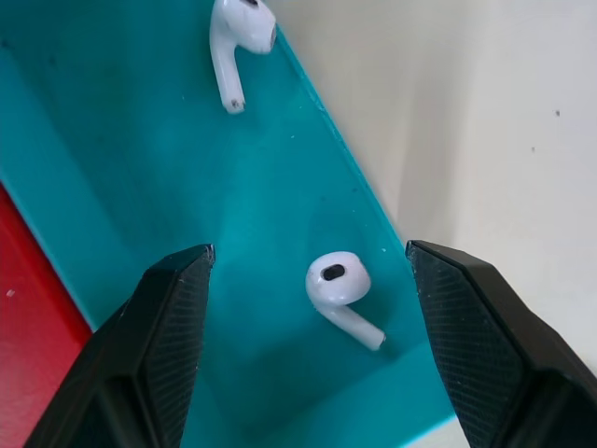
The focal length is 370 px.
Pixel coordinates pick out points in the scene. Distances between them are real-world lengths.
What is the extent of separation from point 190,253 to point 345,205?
60mm

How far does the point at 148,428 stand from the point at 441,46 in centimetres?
13.9

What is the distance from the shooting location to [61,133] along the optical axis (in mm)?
121

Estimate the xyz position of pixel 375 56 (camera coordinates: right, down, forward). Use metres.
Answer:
(0.028, -0.057, 0.126)

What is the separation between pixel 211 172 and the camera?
125 millimetres

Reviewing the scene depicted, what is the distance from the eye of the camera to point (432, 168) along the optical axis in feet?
0.417

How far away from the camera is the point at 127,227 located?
0.404 ft

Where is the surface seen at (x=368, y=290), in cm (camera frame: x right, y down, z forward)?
(2.6, 2.3, 12.7)

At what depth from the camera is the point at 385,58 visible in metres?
0.126

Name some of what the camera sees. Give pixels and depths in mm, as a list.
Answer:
- earbud (338, 285): 115 mm

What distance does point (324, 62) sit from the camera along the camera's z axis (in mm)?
124

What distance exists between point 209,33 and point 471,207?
105 millimetres

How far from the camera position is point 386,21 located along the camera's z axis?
4.96 inches

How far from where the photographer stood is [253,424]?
123 millimetres

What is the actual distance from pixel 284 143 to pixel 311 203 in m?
0.023
